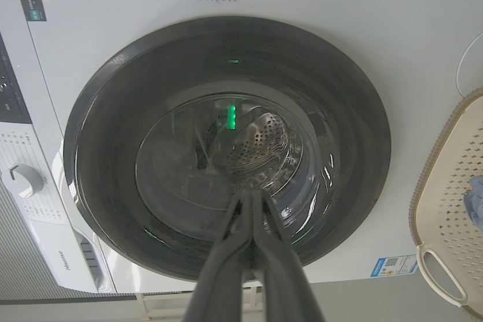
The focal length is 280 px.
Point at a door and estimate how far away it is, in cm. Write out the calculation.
Location: (337, 87)
Opposite edges: (64, 169), (387, 121)
Apparent span = √((387 − 64)² + (169 − 121)²) = 327 px
Real span ≈ 45.7 cm
Distance from the camera = focal length × real span / apparent span = 280 × 45.7 / 327 = 39.1 cm
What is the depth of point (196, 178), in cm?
51.7
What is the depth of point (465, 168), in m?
0.467
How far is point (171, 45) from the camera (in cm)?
31.8
